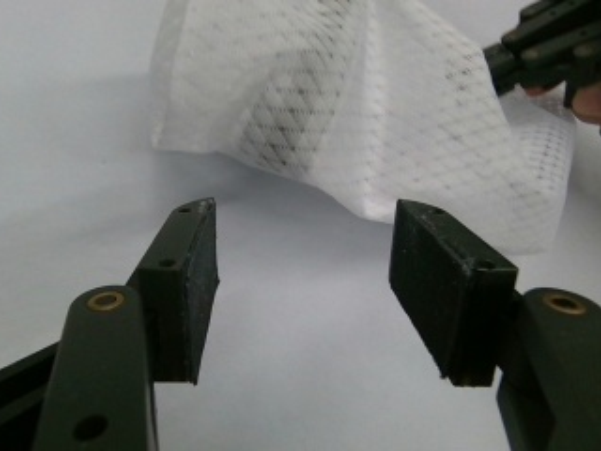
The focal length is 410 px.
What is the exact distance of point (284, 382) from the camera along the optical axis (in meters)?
0.16

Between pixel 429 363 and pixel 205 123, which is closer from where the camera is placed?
pixel 205 123

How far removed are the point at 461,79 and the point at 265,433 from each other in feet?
0.51

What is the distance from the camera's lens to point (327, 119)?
163 mm

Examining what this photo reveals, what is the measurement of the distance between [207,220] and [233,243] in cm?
7.8

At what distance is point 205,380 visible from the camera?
0.15 metres

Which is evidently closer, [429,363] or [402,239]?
[402,239]

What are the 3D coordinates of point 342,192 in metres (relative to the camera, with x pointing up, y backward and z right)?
(0.013, -0.168, 0.017)

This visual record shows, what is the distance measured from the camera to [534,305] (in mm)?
73

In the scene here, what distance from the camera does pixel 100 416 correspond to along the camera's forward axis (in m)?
0.05

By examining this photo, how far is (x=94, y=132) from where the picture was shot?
166mm

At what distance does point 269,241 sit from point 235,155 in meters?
0.04

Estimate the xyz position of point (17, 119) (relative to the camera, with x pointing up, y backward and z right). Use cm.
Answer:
(4.3, -15.4, -11.4)

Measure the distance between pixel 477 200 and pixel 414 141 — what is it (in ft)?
0.13

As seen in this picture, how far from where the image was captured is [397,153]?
0.17 metres

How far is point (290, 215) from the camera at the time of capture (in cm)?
19.4

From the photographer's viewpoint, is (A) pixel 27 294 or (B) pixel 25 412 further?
(A) pixel 27 294
